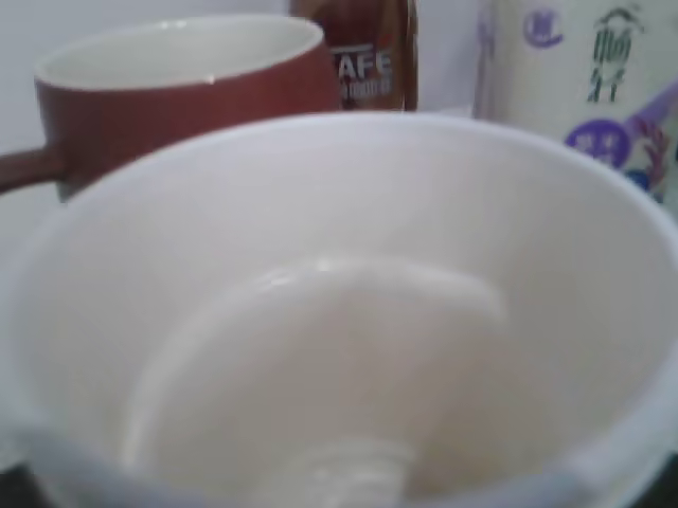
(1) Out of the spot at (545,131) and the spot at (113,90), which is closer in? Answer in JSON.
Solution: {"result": "spot at (113,90)"}
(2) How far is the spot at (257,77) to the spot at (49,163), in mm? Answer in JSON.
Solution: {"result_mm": 57}
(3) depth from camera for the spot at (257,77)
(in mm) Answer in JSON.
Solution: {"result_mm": 119}
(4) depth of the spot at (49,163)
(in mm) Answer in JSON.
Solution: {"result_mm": 129}
